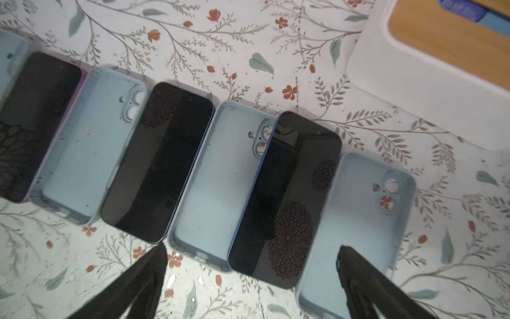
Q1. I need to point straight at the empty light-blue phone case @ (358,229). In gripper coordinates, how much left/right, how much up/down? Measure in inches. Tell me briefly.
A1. It's 4.1 inches to the right and 2.1 inches down.

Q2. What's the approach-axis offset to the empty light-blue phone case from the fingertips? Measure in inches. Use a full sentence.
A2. Moving straight along its axis, the tool tip reaches the level of the empty light-blue phone case after 2.6 inches.

